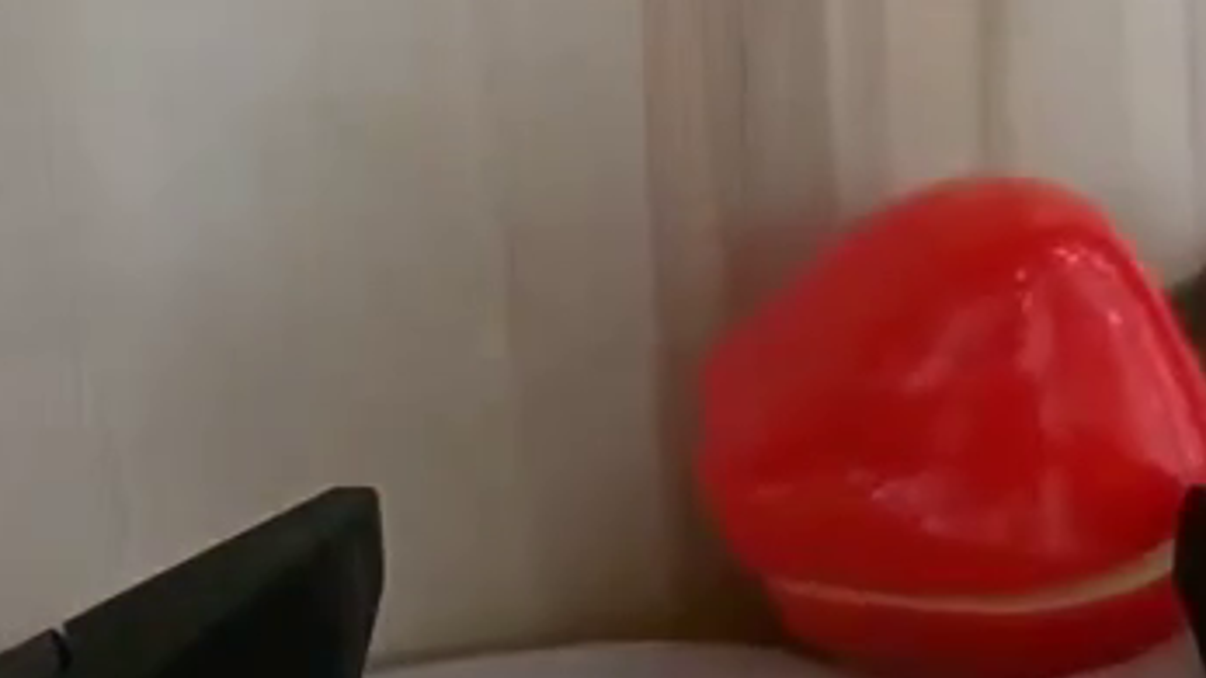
### is the red toy pepper narrow enough for a gripper opening of 0.03 m? Return JSON.
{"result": false}

### Keeping the camera still, which direction would the red toy pepper have to move to be centred left-to-right in the image? Answer left or right. Return JSON.
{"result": "left"}

